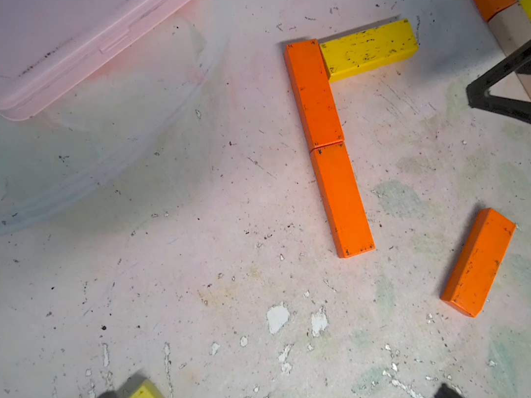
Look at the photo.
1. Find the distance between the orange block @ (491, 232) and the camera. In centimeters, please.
The camera is 29.2 cm from the orange block @ (491, 232).
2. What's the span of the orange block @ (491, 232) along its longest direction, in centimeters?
I'd guess 8.8 cm.
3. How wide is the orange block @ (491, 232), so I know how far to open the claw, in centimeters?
Something like 3.4 cm.
